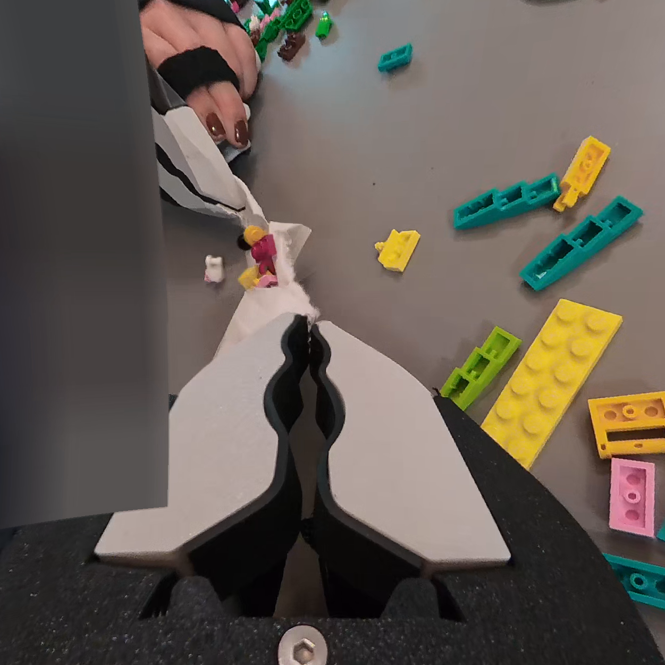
1. Check whether the distance from the camera to pixel (184, 339) is below 100 mm. Answer yes or no.
No
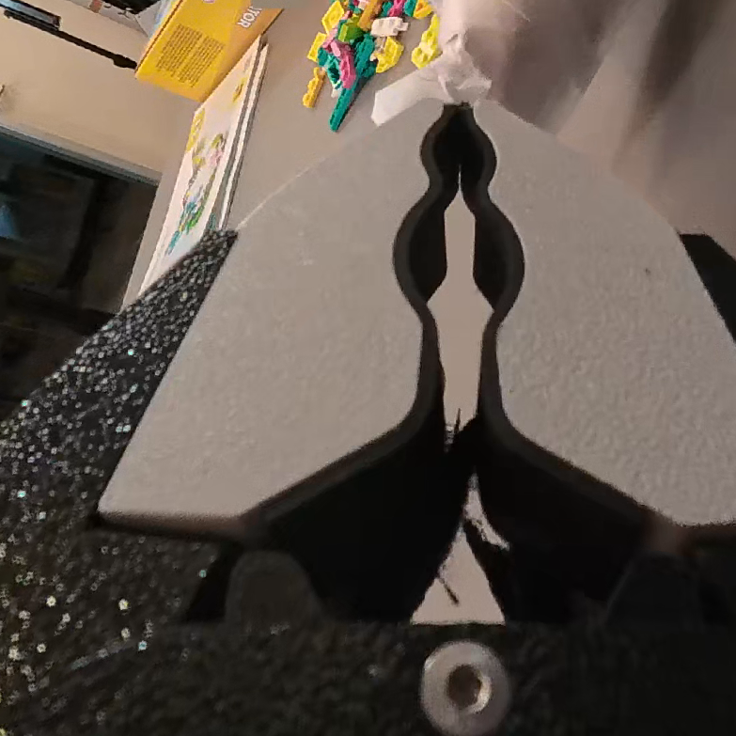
2. Check whether the distance from the camera to pixel (572, 91) is below 70 mm. Answer yes or no.
No
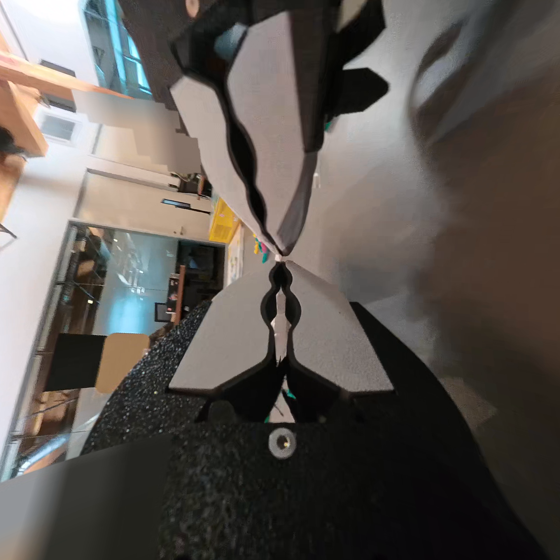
3. Check whether the distance from the camera to pixel (516, 115) is below 47 mm. Answer yes or no.
No
